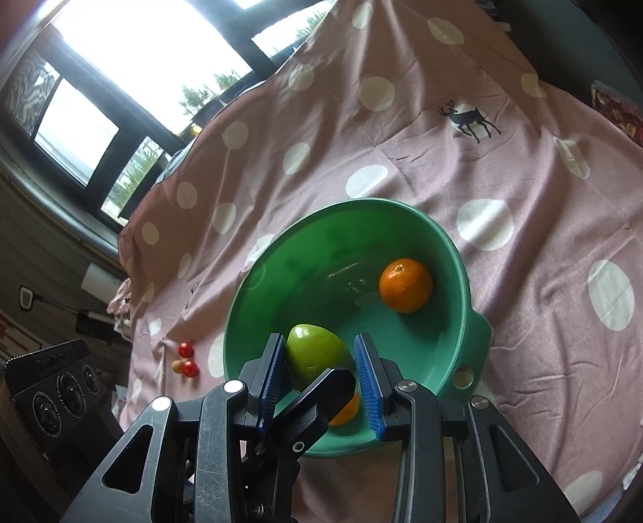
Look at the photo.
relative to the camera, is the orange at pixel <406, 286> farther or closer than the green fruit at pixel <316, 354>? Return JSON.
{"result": "farther"}

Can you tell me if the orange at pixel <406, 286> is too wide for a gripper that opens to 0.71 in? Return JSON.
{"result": true}

